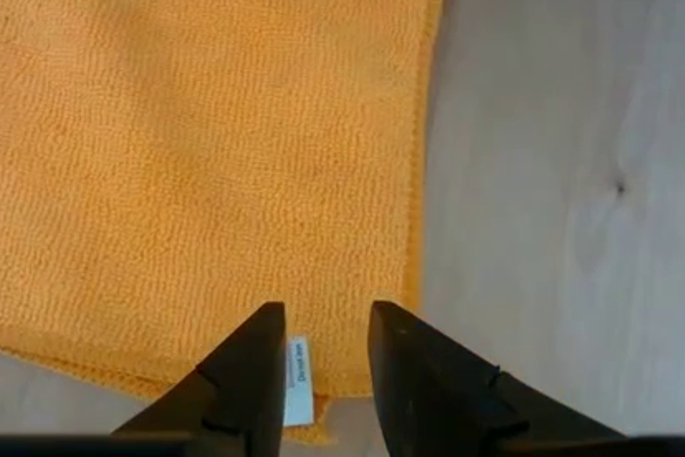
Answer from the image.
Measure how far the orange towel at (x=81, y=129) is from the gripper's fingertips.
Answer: 10.6 centimetres
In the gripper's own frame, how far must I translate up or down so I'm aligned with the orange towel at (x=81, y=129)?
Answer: 3.0 centimetres up
